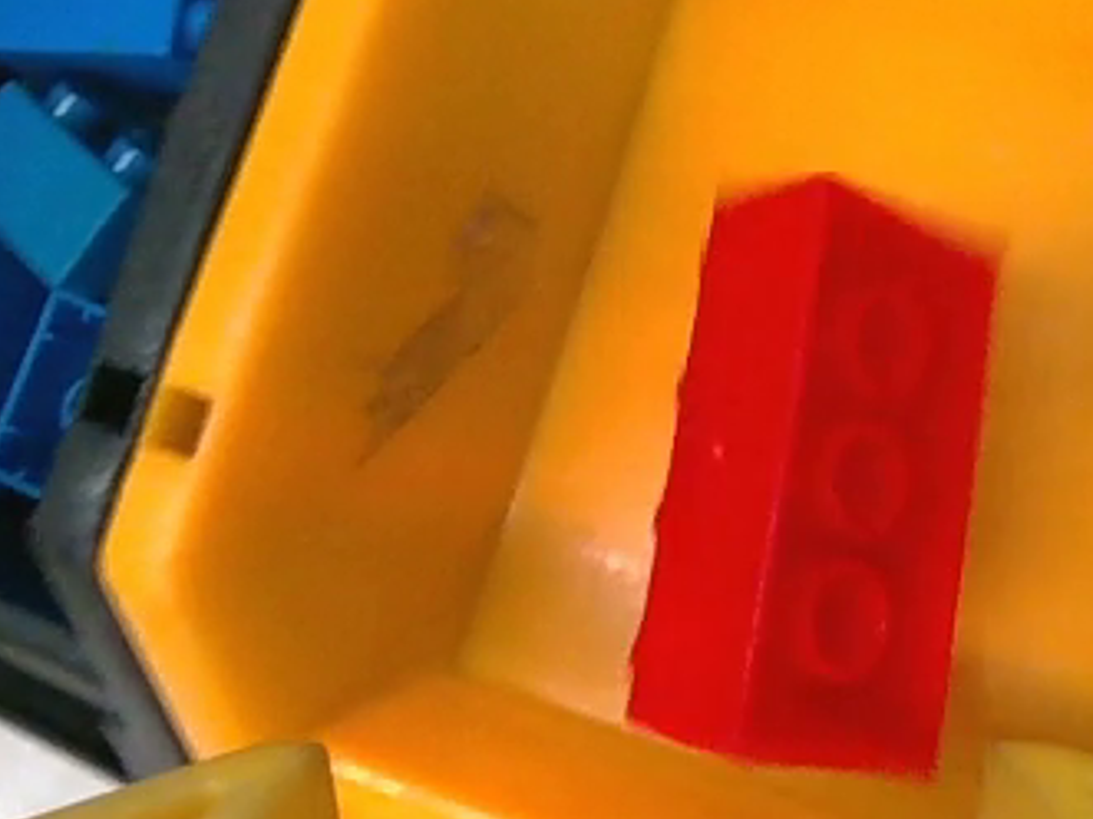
If a spotlight crossed the photo starting at the left edge, would it light the red brick at pixel 820,473 before or after lighting the centre? -> after
After spinning the image half a turn, is the red brick at pixel 820,473 on the left-hand side? -> yes
